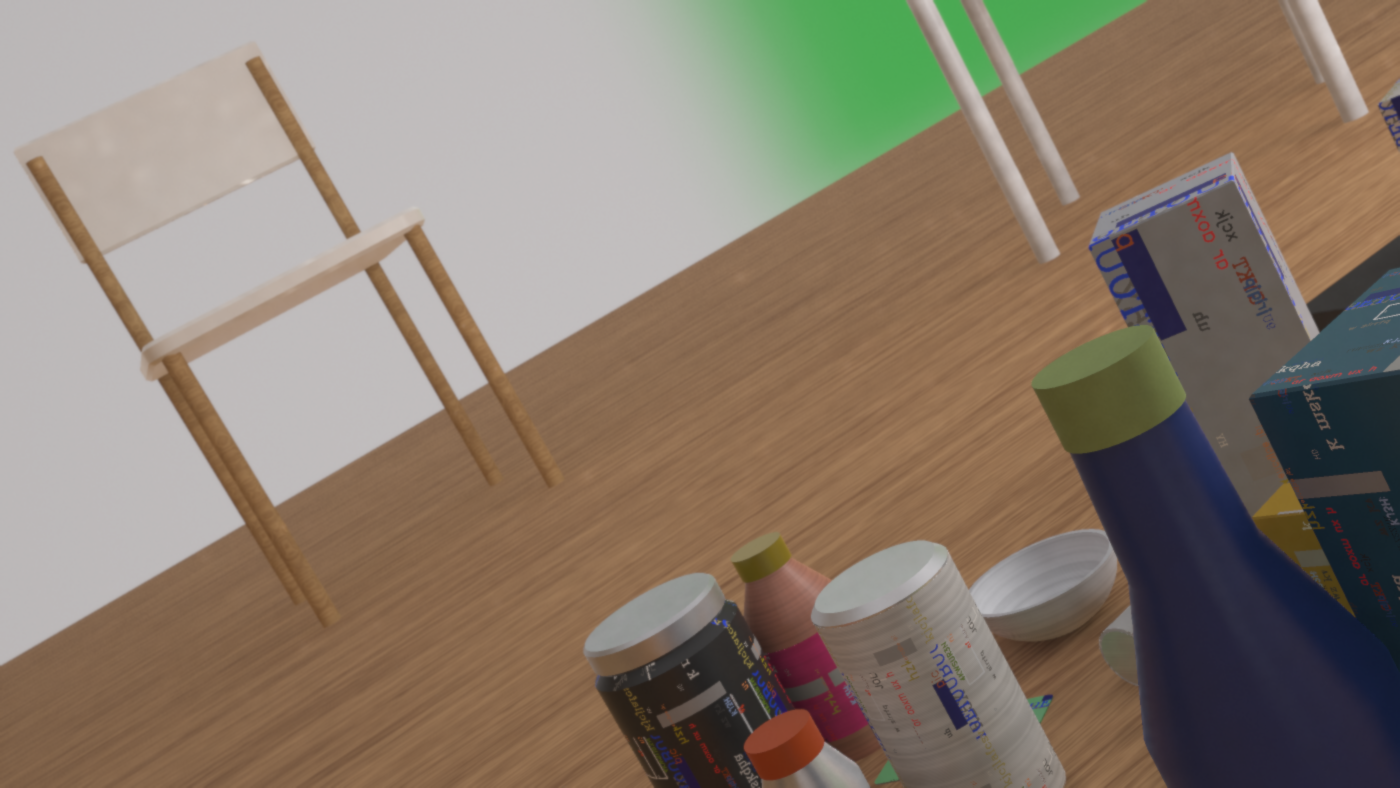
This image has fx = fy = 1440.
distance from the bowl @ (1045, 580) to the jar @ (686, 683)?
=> 10 inches
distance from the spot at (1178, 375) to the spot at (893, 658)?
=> 7 inches
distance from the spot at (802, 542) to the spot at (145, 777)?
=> 37 inches
